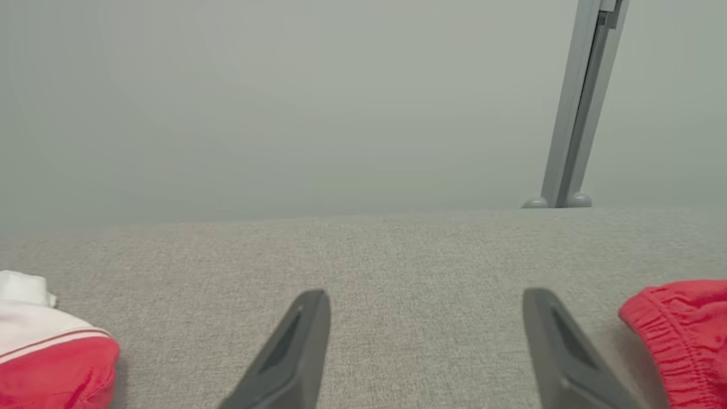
Query: Please report how much more distance separates the camera from the surface at (354, 153) than from the surface at (147, 257). No need to be exact.
Result: 32 centimetres
Query: nearer the camera? the surface at (675, 300) or the surface at (476, 9)
Result: The surface at (675, 300)
Query: Find out if the surface at (301, 96) is farther than 30 centimetres from the camera
Result: Yes
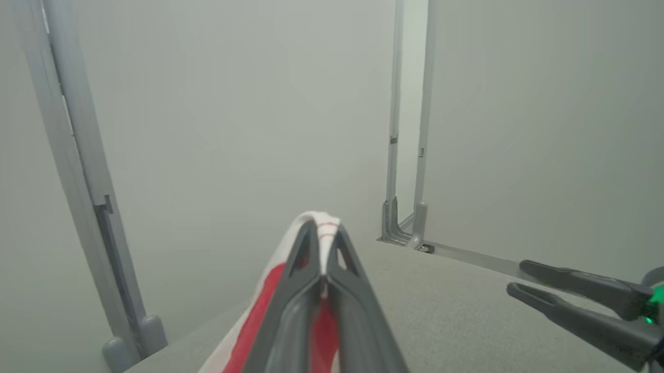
Query: nearer the camera? the surface at (50, 9) or the surface at (655, 15)
Result: The surface at (50, 9)
Query: Find out if the surface at (405, 213) is farther than 100 centimetres from the camera
Result: Yes
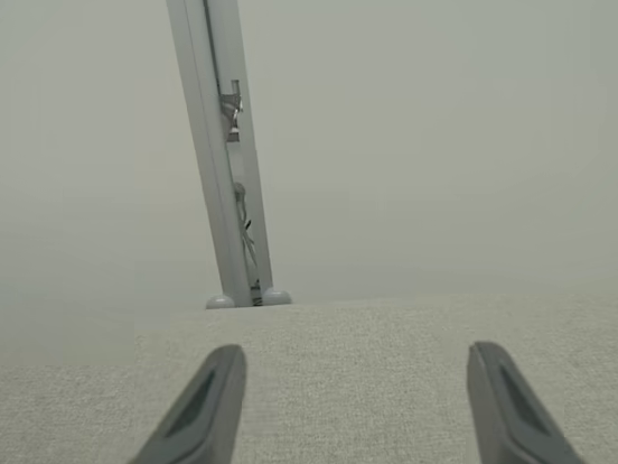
Query: nearer the camera? the surface at (121, 447) or the surface at (272, 253)
Result: The surface at (121, 447)
Query: Find out if the surface at (302, 420) is farther than 12 centimetres from the camera
Result: Yes
